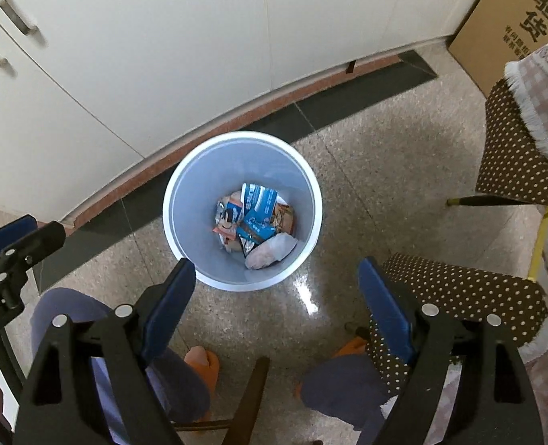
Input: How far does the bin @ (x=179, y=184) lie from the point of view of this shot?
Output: 0.383 m
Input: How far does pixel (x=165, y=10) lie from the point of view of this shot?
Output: 0.235 m
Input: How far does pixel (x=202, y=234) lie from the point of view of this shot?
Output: 0.502 m
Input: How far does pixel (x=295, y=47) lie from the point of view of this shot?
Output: 0.456 m
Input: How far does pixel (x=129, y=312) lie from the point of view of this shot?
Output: 0.073 m
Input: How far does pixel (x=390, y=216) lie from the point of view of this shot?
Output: 0.609 m
